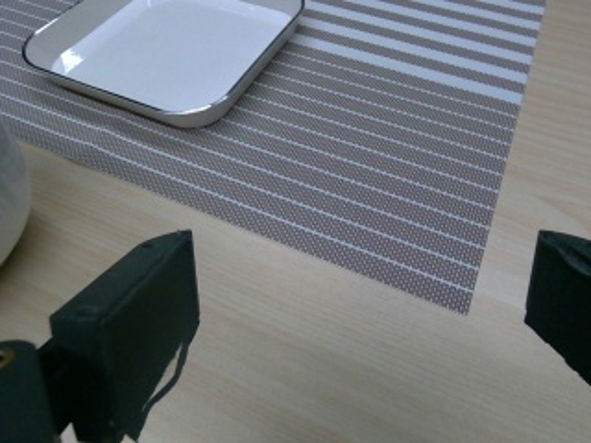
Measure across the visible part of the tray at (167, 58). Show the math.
Real size: about 15.2 cm
Opposite edges: (30, 63), (265, 63)
Size in pixels = 265 - 30 = 235 px
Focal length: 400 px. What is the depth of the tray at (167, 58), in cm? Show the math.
Distance from the camera = focal length * real size / size in pixels = 400 * 15.2 / 235 = 25.9 cm
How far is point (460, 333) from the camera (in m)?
0.178
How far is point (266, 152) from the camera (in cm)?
23.3
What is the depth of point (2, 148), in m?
0.164
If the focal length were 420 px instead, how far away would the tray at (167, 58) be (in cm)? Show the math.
Distance from the camera = focal length * real size / size in pixels = 420 * 15.2 / 235 = 27.2 cm
